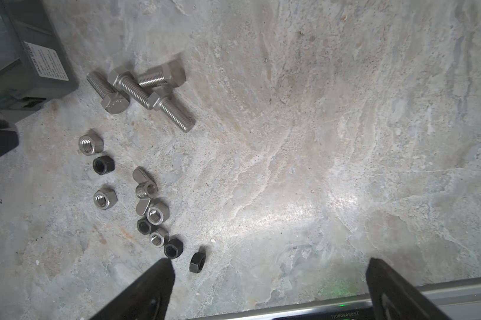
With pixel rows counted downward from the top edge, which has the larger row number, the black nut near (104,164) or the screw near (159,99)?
The black nut.
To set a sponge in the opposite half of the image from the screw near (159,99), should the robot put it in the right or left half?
Right.
